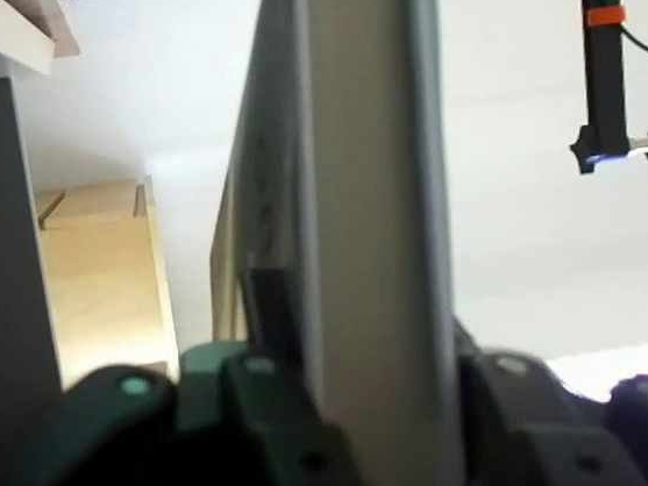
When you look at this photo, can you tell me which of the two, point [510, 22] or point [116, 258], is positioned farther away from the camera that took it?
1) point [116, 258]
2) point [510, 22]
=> 2
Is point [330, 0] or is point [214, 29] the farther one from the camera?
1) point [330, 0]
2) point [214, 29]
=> 2
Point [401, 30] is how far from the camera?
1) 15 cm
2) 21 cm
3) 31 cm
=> 1
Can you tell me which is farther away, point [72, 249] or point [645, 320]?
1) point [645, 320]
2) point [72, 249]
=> 1
